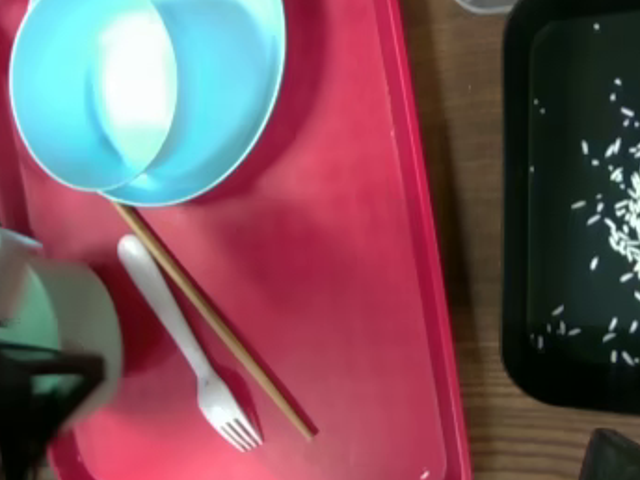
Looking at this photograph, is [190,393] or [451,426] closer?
[451,426]

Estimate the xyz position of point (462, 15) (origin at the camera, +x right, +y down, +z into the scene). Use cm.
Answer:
(7.1, -11.2, 30.3)

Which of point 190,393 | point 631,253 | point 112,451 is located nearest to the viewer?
point 631,253

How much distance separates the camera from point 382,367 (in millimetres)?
341

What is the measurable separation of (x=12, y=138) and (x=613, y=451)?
0.43m

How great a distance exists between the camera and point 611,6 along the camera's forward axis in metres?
0.28

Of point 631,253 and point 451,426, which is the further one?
point 451,426

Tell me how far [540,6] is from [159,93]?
0.713 feet

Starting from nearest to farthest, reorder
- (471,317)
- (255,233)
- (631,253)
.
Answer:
(631,253) → (471,317) → (255,233)

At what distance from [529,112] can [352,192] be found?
0.322 ft

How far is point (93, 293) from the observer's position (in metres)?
0.37

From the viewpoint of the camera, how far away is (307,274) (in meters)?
0.35

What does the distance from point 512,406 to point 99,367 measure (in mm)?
224

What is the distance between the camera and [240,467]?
1.259ft

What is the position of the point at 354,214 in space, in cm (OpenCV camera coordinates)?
(1.9, -1.4, 33.5)

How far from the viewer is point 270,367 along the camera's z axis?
0.37 m

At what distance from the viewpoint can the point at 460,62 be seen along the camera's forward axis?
0.31m

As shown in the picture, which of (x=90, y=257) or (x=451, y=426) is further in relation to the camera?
(x=90, y=257)

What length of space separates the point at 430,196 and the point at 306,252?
78mm

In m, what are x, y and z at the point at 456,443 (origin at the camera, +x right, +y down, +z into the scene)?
(0.071, 0.107, 0.321)

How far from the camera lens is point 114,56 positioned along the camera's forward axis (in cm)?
37.1

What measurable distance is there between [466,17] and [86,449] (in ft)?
1.25

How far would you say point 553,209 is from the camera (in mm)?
299
